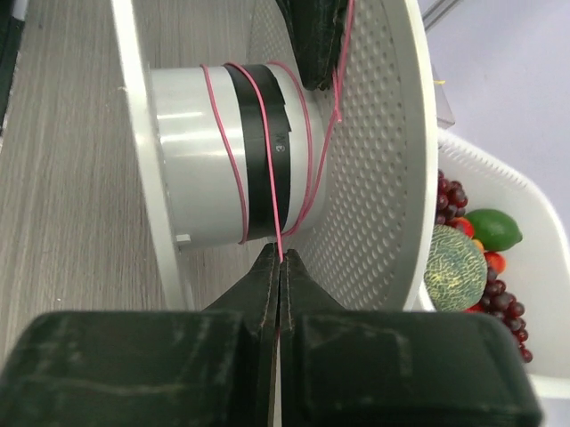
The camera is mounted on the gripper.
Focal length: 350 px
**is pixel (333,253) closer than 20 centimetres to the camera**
Yes.

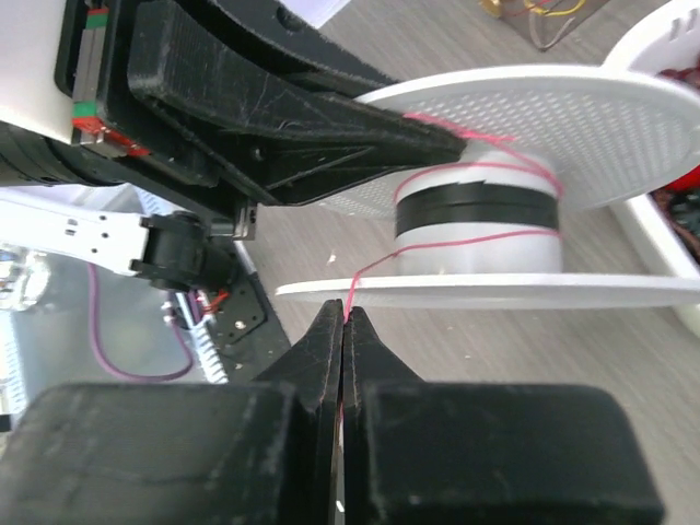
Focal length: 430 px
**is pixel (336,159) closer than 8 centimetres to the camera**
No.

